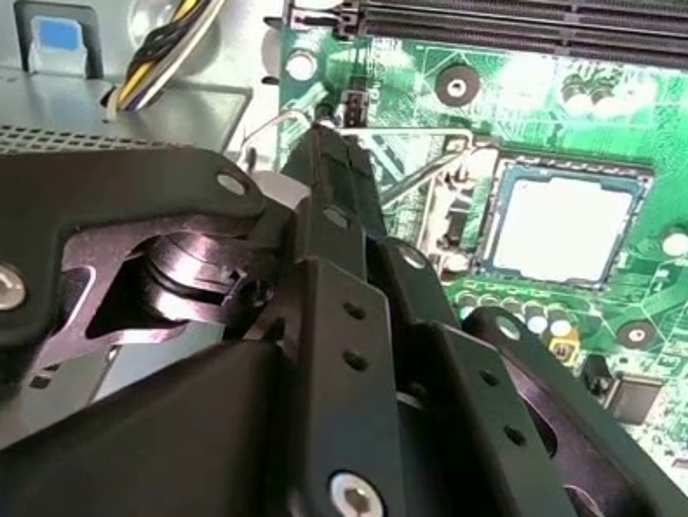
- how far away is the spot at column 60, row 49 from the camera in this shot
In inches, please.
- I'd say 8.2 in.
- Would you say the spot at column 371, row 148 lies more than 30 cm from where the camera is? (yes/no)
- no
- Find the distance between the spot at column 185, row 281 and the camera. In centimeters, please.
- Its depth is about 11.8 cm.
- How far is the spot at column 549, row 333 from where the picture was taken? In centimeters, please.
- I'd estimate 23.8 cm.
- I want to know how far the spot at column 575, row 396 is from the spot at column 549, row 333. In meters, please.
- Around 0.120 m.
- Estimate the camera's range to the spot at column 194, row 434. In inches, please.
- The depth is 2.9 in.
